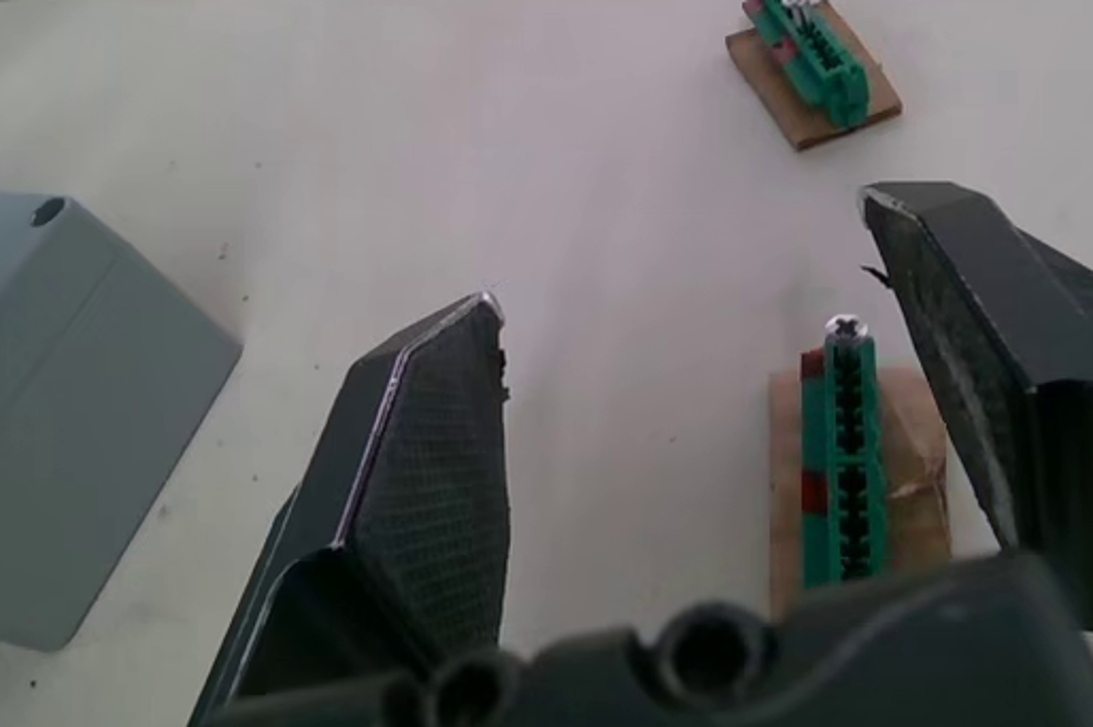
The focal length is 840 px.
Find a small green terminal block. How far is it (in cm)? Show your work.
Position in the image: (845, 517)
Edge pixels: (803, 451), (880, 451)
Size in pixels = 880 - 803 = 77 px
True size ≈ 1.0 cm
Distance from the camera = focal length · true size / size in pixels = 840 · 1.0 / 77 = 10.9 cm
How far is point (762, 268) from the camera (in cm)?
15.2
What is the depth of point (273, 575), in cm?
6.3
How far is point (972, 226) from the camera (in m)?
0.078
